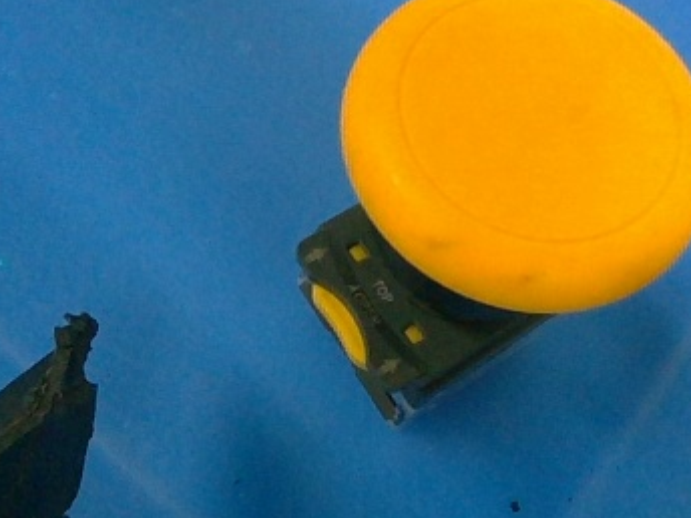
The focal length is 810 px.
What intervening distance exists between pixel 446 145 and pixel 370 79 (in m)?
0.011

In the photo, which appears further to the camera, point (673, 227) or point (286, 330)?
point (286, 330)

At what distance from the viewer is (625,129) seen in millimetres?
78

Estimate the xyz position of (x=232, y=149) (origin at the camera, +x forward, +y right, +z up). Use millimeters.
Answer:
(155, -22, 21)

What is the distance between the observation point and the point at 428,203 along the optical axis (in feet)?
0.243

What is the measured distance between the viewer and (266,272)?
0.146m

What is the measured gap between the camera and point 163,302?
14.3 cm

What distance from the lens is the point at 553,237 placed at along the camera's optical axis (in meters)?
0.073

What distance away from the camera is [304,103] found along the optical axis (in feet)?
0.523

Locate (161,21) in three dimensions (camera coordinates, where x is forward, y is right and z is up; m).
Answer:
(0.164, -0.038, 0.050)

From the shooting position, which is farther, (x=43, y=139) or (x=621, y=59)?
(x=43, y=139)

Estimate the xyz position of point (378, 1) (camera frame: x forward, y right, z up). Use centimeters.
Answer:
(17.0, 0.7, 5.6)

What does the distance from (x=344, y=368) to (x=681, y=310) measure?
6.3 centimetres

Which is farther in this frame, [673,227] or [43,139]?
[43,139]

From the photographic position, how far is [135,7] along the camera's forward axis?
16.5 cm

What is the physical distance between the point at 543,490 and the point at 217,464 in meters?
0.053

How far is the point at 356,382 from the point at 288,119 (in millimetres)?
54

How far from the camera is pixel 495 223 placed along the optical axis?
74 mm

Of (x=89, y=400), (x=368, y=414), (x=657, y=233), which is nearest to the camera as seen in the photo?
(x=657, y=233)

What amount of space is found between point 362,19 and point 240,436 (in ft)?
0.293

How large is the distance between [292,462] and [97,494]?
31 millimetres

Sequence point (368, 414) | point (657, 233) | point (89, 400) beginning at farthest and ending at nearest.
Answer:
point (368, 414) > point (89, 400) > point (657, 233)

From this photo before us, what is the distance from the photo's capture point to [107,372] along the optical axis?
0.453 ft
